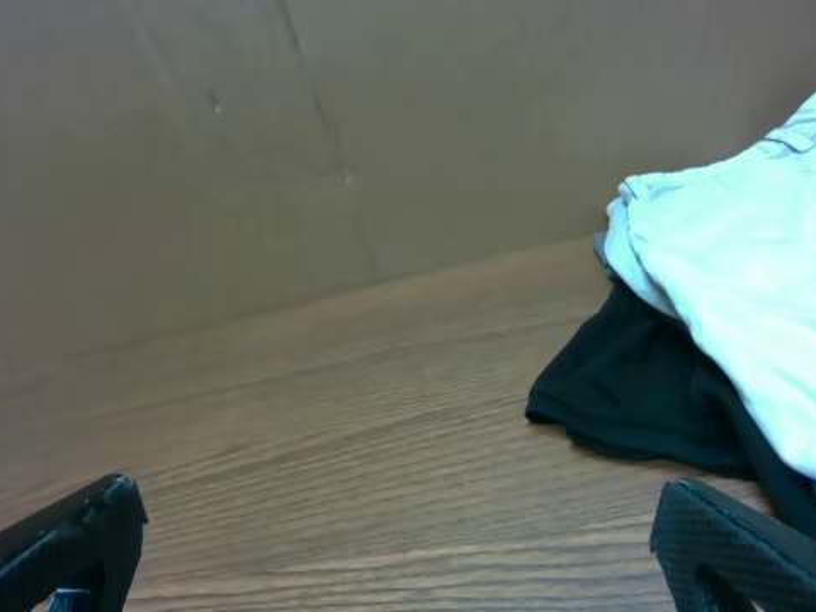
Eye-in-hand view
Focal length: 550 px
Which side should I shove the black garment seen at (638,393) from, right or left, so it slides out of the frame across the closer side edge? left
If I push the black garment seen at (638,393) from its right side, will it move away from the centre or toward the centre of the photo? toward the centre
